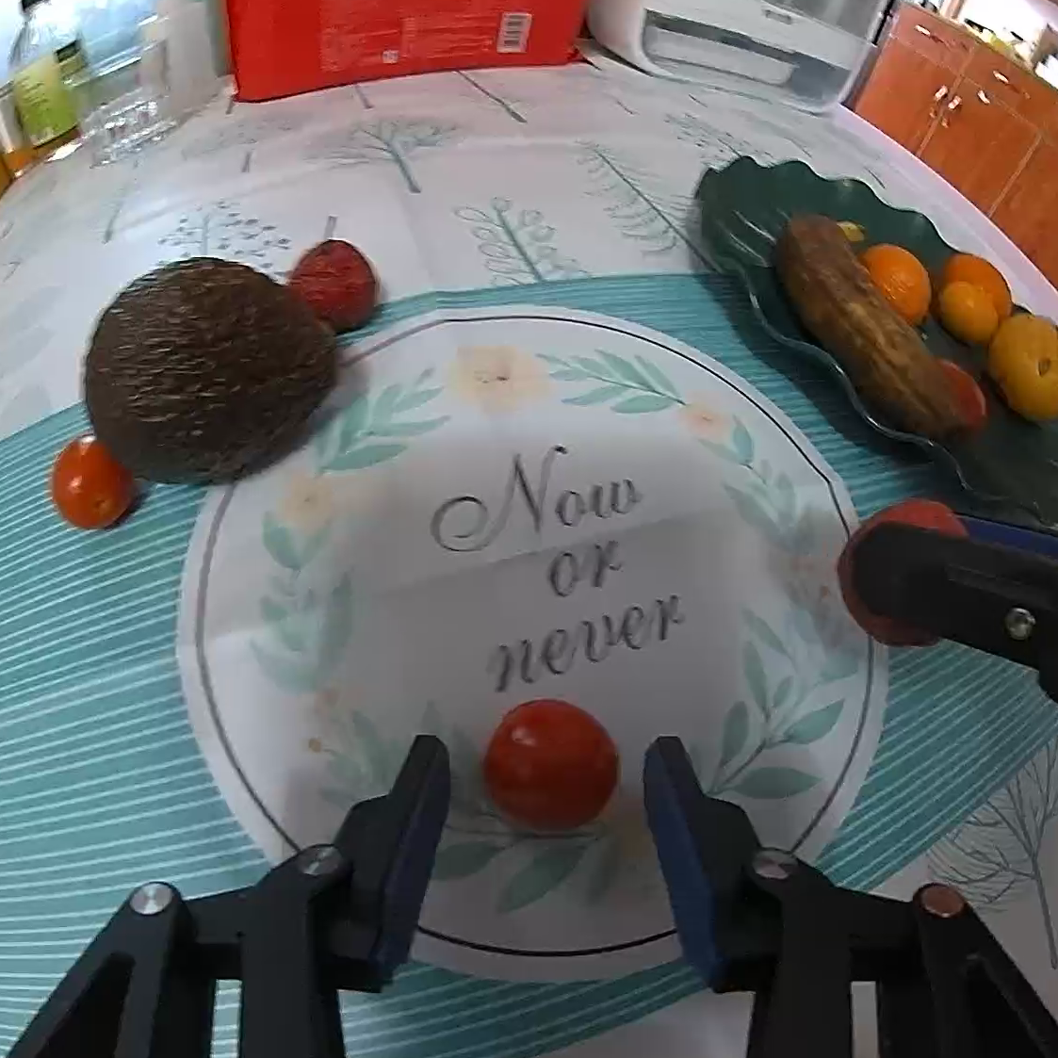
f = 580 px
**How broad is the tomato, in inches?**
1.1

**I'd like the distance from the camera to the tomato. Use inches.**
4.3

